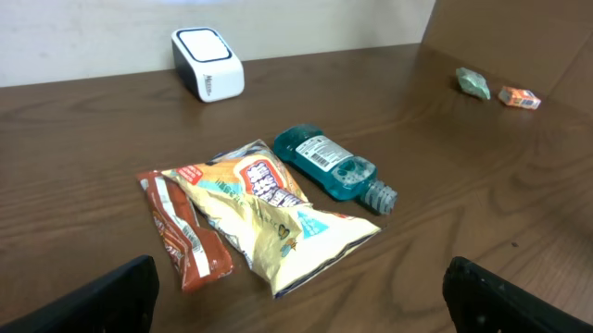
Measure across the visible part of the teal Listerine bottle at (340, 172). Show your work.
Actual span ≈ 17.1 cm
Edge pixels: (282, 134), (392, 206)
Span in the image = √((392 − 282)² + (206 − 134)²) = 131 px
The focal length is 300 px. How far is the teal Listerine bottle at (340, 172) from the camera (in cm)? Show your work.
Distance = focal length × actual span / span in the image = 300 × 17.1 / 131 = 39.2 cm
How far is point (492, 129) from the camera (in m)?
0.599
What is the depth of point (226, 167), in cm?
31.1
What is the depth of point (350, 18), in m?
0.781
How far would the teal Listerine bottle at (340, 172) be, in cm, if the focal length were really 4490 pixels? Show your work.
Distance = focal length × actual span / span in the image = 4490 × 17.1 / 131 = 586.1 cm
